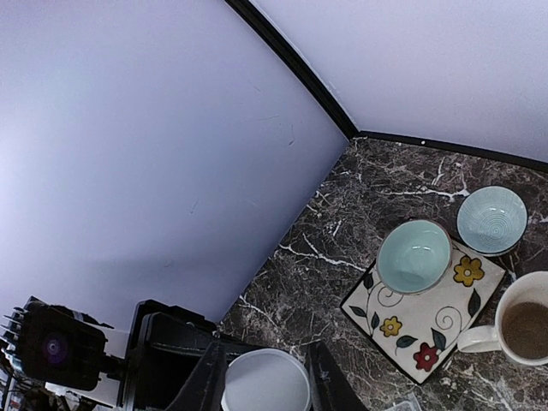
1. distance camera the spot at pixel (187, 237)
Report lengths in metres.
It's about 0.657 m away.
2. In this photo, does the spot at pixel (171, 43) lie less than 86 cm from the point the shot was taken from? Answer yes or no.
yes
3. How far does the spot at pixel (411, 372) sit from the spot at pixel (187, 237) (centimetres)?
About 53.0 cm.
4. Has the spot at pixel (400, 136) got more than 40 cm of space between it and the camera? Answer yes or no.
yes
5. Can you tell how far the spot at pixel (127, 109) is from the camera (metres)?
Roughly 0.526 m.
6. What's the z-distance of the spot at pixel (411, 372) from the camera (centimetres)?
33.4 cm from the camera.
